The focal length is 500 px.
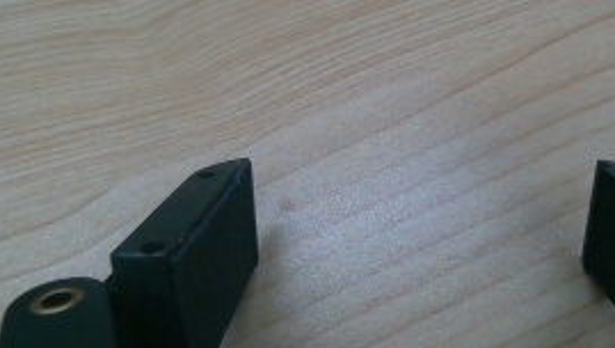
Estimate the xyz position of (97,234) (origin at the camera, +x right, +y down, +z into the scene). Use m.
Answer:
(-0.046, 0.013, 0.116)

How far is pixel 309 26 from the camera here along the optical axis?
13.9cm

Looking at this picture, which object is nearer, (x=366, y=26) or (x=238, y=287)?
(x=238, y=287)

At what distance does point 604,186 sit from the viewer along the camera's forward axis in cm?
7.9

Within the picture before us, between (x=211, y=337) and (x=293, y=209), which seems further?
(x=293, y=209)

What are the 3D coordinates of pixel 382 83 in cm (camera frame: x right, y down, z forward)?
(2.0, -2.3, 12.7)

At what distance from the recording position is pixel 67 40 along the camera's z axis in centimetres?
14.5

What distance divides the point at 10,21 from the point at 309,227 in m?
0.108

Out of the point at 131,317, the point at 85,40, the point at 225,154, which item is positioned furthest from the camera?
the point at 85,40

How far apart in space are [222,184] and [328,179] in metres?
0.038

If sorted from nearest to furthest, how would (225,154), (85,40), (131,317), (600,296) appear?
(131,317)
(600,296)
(225,154)
(85,40)

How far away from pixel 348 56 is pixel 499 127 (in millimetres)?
44

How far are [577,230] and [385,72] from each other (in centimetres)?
6.1

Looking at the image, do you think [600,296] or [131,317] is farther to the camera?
[600,296]

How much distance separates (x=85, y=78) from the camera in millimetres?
138

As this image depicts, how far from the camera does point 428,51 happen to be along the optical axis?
13.0cm

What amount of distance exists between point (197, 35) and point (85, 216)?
5.6 cm

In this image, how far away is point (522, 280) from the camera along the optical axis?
0.100 m

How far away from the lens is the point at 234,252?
8.4 centimetres

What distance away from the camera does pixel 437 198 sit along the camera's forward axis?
111mm

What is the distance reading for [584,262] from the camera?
9.9 centimetres

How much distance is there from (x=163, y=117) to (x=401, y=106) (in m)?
0.060

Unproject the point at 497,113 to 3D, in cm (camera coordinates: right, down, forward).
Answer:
(4.7, -1.5, 11.9)
